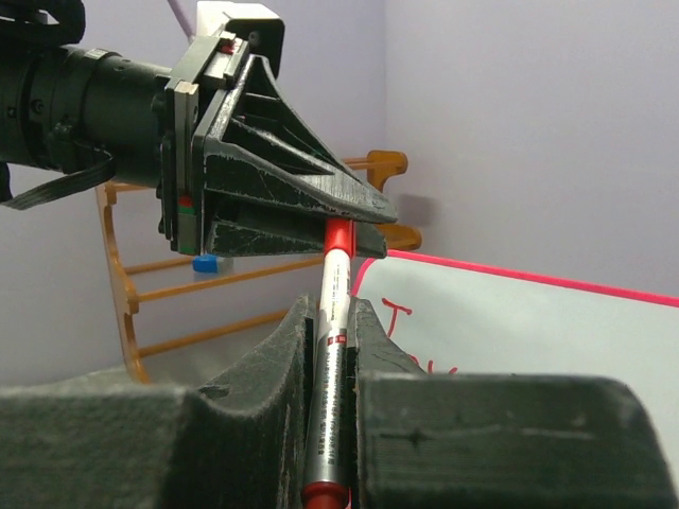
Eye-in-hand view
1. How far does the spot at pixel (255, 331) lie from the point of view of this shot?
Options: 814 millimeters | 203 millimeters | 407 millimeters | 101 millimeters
814 millimeters
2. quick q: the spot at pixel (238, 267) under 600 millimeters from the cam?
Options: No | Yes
No
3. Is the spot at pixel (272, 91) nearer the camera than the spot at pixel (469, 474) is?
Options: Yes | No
No
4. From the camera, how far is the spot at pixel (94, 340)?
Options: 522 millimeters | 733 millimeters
733 millimeters
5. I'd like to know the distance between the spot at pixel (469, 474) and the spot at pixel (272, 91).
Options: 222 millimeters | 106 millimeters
222 millimeters
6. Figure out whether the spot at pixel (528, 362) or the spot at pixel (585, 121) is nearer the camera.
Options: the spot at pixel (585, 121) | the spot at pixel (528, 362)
the spot at pixel (528, 362)
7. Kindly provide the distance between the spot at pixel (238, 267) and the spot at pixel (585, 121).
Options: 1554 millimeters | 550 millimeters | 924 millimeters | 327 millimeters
550 millimeters
